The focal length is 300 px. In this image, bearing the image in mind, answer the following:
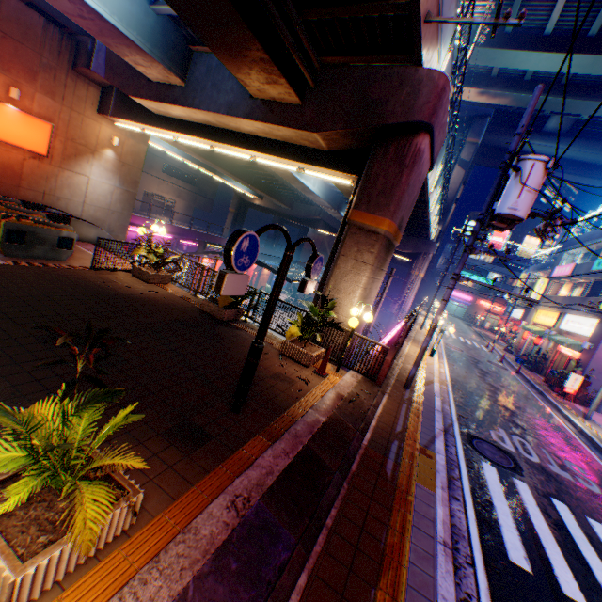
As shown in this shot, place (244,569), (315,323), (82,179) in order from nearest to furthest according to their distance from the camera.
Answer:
(244,569), (315,323), (82,179)

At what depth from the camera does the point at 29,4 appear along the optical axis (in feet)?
44.9

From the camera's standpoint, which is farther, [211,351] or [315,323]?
[315,323]

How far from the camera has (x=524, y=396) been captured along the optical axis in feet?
53.8

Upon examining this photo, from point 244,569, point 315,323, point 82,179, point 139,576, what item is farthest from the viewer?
point 82,179

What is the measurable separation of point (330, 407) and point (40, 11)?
71.3 feet

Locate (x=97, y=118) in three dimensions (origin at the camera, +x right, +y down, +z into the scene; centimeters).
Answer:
(-1114, -996, 1647)

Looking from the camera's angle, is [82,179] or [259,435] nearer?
[259,435]

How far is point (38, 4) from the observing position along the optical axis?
13.1 meters

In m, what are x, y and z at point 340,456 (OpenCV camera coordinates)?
(0.72, 2.85, 5.52)

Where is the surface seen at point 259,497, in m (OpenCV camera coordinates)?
(-0.54, 2.53, 3.89)

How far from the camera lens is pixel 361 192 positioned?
9906 mm

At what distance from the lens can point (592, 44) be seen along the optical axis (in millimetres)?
21750

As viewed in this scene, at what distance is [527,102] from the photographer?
93.6 feet

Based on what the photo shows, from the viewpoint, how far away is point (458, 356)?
829 inches

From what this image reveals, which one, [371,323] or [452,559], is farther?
[371,323]

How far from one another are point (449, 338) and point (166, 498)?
30.0 m

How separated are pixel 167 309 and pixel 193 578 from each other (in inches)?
302

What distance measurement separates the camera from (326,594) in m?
3.28

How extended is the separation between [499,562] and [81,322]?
9148 millimetres

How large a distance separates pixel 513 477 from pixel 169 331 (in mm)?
9499

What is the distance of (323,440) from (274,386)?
184 centimetres

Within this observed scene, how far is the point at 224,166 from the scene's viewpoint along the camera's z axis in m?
30.4
